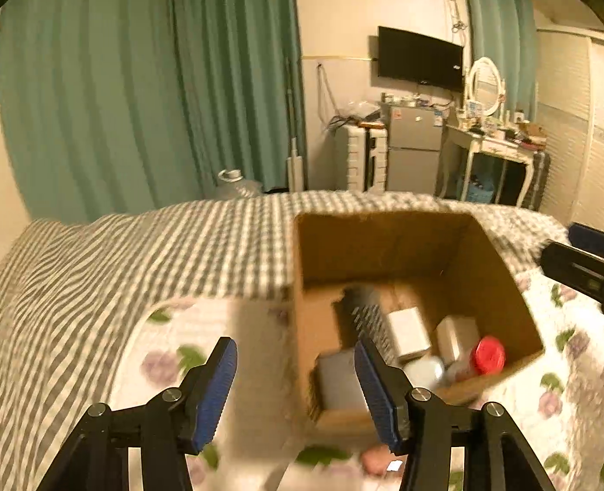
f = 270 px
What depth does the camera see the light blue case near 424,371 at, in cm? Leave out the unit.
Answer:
22.8
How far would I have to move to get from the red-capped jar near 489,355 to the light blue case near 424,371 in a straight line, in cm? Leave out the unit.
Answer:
7.2
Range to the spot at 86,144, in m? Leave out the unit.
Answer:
0.805
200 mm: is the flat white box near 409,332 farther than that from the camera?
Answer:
yep
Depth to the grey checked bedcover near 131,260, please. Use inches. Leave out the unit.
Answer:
14.1
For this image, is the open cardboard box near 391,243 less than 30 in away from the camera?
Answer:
yep
